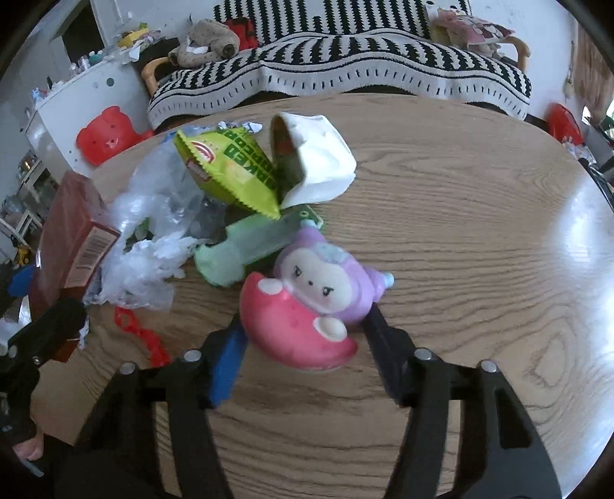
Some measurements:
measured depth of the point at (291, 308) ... 3.8 inches
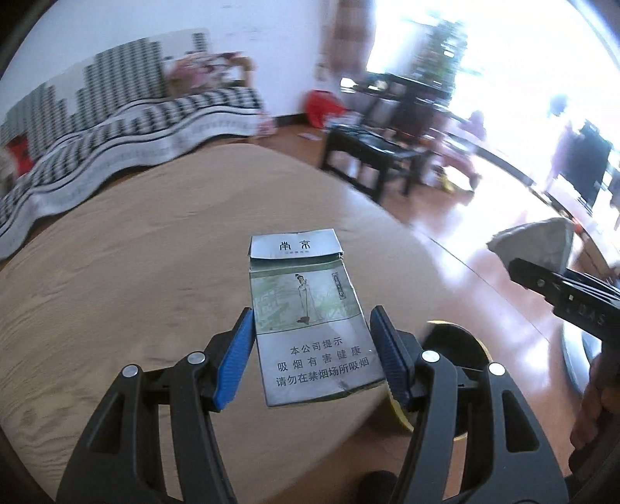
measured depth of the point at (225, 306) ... 8.1 inches
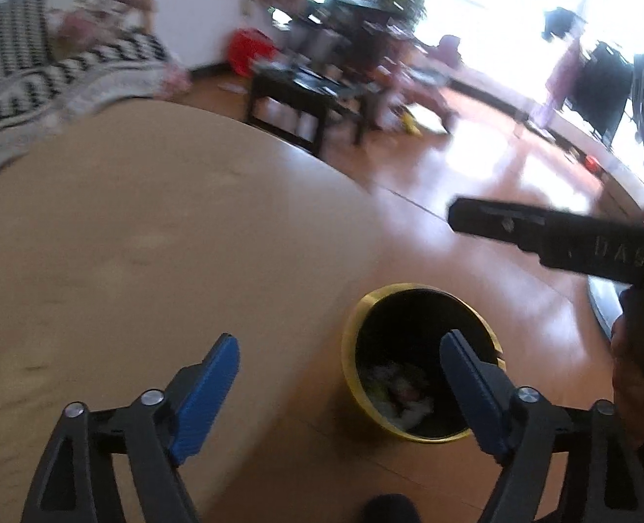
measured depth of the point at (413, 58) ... 57.2 inches
